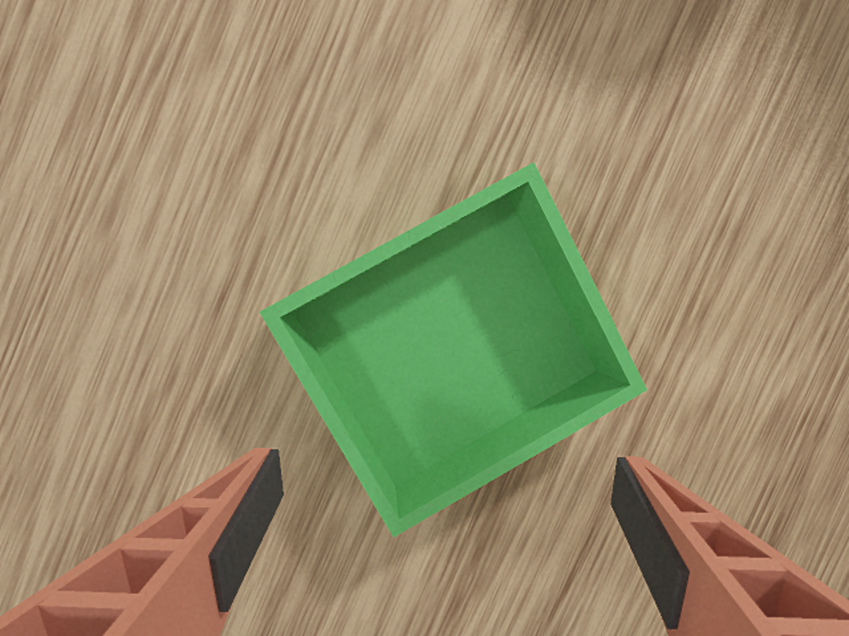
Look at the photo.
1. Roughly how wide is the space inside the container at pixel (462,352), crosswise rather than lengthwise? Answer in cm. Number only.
6.9
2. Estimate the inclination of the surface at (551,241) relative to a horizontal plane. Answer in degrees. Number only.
89
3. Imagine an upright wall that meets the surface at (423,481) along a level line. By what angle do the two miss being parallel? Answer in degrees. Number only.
0
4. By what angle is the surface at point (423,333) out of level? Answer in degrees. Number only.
0
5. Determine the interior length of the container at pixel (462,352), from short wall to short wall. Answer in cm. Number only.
8.1
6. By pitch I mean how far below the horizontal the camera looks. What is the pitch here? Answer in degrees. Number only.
82
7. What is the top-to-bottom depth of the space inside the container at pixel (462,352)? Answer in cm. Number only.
2.4
